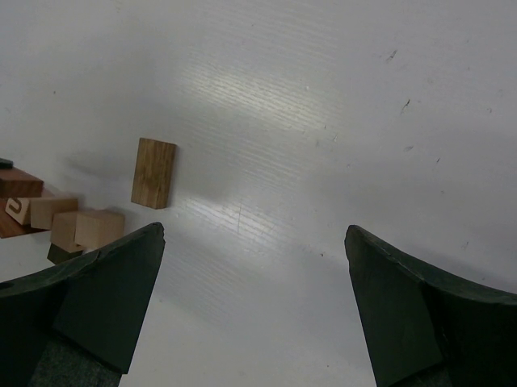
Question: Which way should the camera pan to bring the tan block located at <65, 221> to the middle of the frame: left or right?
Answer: left

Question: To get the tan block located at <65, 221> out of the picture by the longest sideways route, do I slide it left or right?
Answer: right

